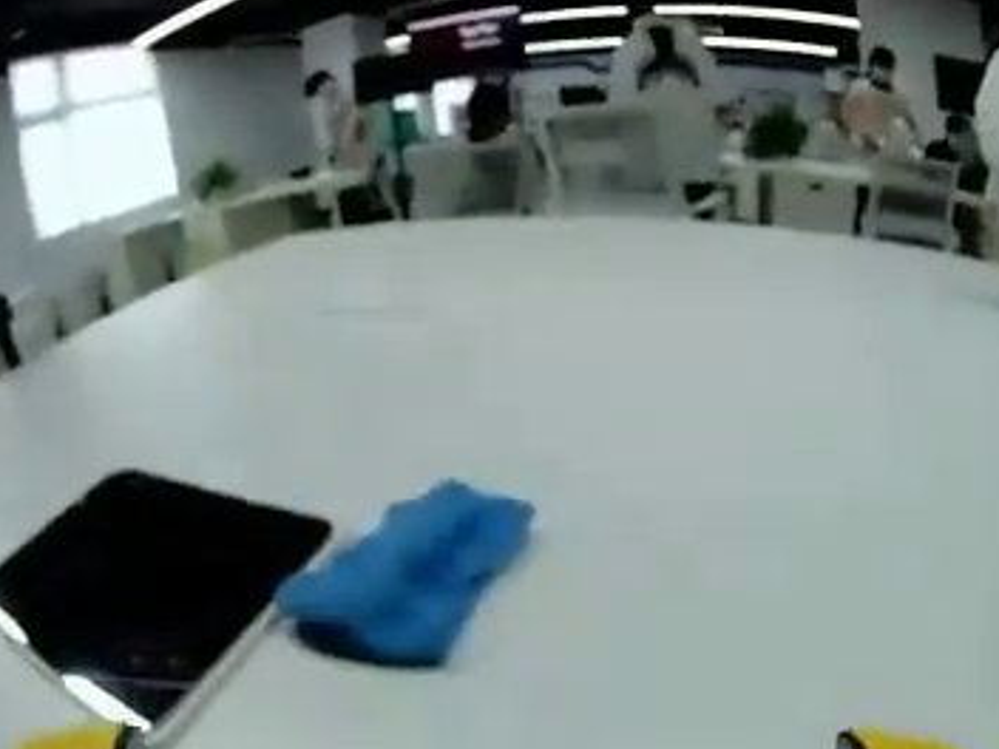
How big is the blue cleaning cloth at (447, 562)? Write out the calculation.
Actual span ~ 11.9 cm
Endpoints: (323, 651), (526, 506)
Span in pixels = sqrt((526 - 323)**2 + (651 - 506)**2) = 249 px
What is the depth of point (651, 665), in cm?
22.4
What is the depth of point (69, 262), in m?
3.975
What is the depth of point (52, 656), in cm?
25.0
